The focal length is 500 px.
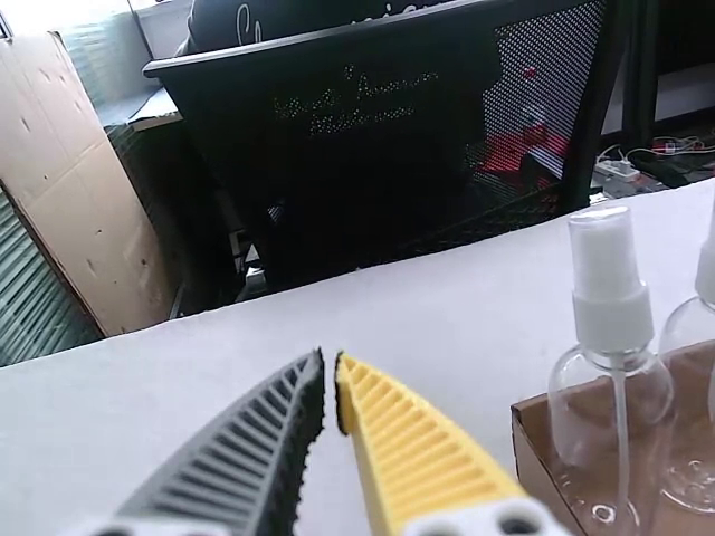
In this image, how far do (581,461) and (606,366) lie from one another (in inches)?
1.73

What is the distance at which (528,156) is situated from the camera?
0.583 meters

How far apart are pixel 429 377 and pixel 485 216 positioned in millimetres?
353

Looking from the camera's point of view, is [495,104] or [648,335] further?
[495,104]

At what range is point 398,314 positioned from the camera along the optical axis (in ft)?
1.247

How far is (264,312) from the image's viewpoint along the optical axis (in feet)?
1.360

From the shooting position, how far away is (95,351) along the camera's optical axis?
1.353 feet

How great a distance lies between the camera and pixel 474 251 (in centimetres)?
43.0

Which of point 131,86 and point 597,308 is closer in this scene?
point 597,308

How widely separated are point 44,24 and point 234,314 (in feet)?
3.117

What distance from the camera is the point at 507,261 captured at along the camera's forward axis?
0.409 m

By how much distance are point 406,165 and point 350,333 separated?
0.261 meters

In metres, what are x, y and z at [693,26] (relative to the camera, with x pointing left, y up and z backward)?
(-1.038, 0.753, -1.548)

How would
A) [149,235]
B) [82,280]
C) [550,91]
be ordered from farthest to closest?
[149,235] > [82,280] > [550,91]

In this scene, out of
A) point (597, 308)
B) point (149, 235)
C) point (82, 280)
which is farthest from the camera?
point (149, 235)

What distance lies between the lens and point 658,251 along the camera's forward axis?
379 mm

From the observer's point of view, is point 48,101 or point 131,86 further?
point 131,86

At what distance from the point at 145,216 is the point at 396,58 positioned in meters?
0.885

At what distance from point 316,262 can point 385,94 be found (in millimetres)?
229

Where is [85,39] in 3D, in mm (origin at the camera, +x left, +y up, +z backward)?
(645, 546, -1197)

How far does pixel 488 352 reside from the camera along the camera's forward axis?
0.331 m

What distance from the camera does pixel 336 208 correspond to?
0.592m

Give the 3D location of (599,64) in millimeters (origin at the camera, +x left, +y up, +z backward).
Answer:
(-240, 204, -503)
